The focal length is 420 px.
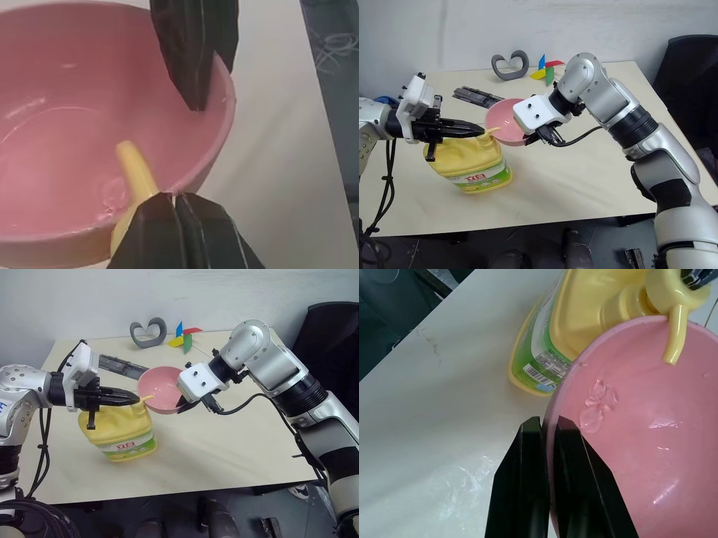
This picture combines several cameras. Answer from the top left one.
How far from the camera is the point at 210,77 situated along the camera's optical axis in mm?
166

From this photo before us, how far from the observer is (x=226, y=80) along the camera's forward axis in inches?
6.18

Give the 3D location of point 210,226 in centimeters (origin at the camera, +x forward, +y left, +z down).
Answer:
(7.2, -0.5, 1.6)

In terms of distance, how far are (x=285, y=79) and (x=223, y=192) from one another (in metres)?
0.163

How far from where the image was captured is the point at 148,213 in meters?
0.077

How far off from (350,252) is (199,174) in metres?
0.268

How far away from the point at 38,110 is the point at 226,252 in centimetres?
16.0

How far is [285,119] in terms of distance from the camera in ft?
1.408

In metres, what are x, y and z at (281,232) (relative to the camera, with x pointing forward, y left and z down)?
(0.348, -0.084, 0.081)

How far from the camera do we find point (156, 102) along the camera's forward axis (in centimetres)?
19.8

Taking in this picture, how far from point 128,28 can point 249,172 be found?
0.223 meters

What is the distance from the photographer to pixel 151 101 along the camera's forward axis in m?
0.199

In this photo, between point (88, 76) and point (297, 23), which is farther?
point (297, 23)

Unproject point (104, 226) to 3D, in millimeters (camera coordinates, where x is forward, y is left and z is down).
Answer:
(105, 19, 23)

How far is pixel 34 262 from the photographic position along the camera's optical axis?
0.372 ft

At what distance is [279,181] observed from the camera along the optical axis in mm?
381

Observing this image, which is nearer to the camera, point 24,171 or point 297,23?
point 24,171

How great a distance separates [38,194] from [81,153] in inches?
1.08

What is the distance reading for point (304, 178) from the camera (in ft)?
1.265

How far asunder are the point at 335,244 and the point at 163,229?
31.3 cm
